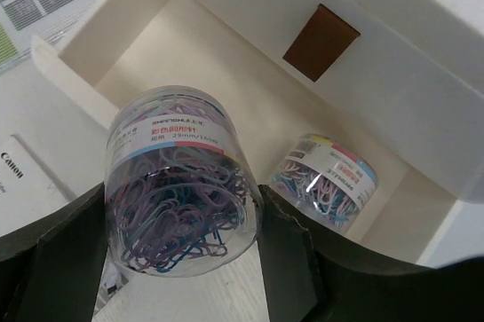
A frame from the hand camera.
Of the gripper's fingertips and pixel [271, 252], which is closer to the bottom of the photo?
Pixel [271, 252].
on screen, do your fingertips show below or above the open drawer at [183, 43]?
Below.
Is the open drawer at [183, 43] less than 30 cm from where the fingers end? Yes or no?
Yes.
